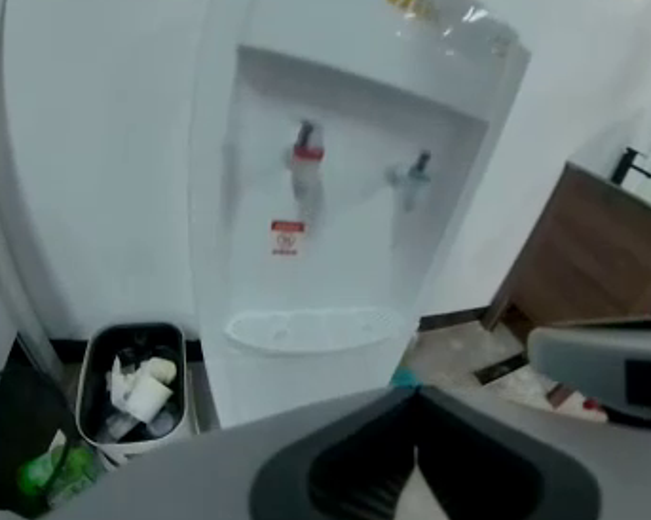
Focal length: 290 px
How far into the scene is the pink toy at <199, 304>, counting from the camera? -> I can't spot any pink toy.
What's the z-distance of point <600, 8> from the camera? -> About 34.5 centimeters from the camera.
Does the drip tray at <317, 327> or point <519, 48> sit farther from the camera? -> The drip tray at <317, 327>.
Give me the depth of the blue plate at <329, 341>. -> I don't see the blue plate anywhere in the frame.
